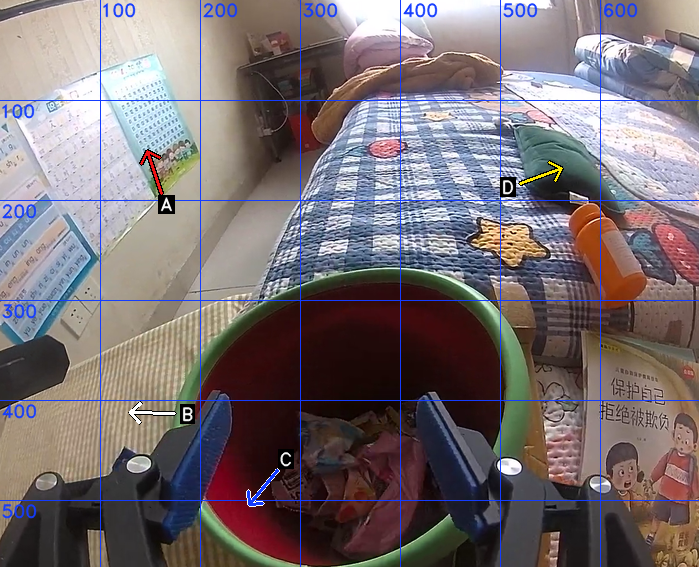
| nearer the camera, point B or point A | Point B. |
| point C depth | 228 mm. |
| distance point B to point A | 1157 mm. |
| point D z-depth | 434 mm. |
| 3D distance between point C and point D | 585 mm. |
